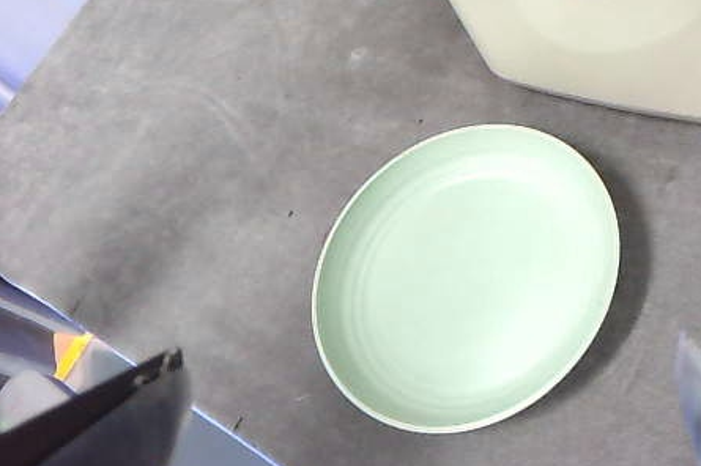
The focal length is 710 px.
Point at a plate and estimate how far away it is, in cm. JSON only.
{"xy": [467, 271], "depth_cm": 43.8}
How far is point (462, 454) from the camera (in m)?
0.395
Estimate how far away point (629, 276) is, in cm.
39.9
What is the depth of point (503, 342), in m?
0.405
